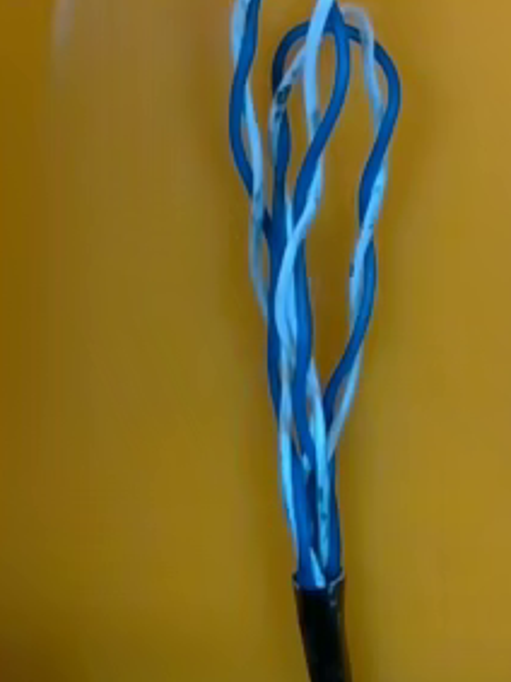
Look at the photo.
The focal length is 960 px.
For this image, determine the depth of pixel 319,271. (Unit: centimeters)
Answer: 9.6 centimetres
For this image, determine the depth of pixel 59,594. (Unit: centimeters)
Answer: 10.6 centimetres
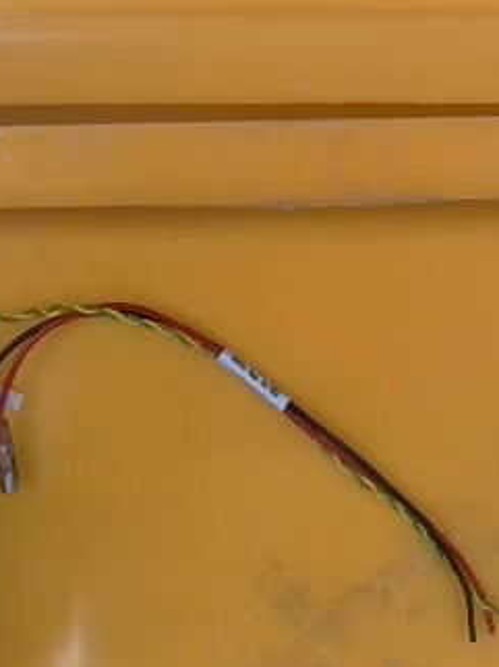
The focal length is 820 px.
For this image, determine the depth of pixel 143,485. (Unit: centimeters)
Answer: 24.7 centimetres
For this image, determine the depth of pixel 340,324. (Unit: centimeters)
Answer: 22.7 centimetres
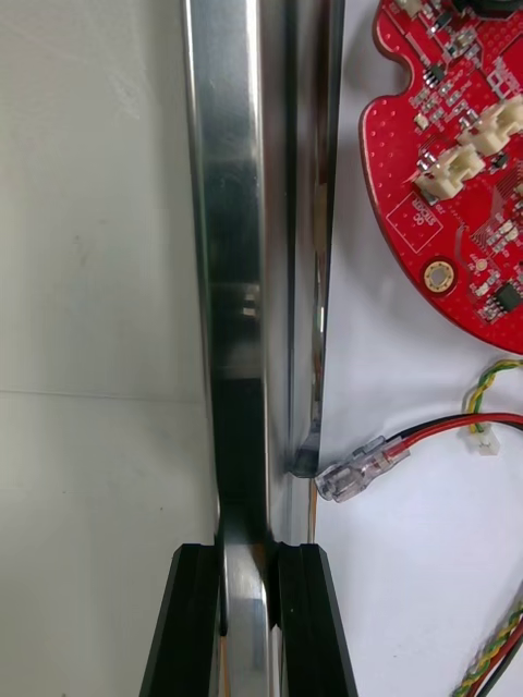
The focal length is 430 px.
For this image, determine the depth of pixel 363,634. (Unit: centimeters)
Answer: 13.8 centimetres
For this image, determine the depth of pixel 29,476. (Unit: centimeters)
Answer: 11.9 centimetres
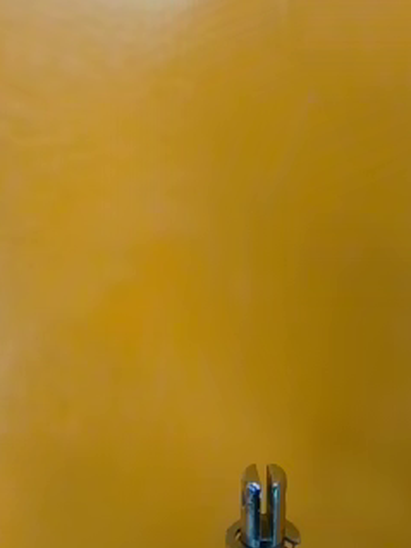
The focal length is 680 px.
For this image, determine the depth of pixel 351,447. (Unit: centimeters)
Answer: 13.1 centimetres
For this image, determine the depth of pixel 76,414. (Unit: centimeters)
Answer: 13.2 centimetres
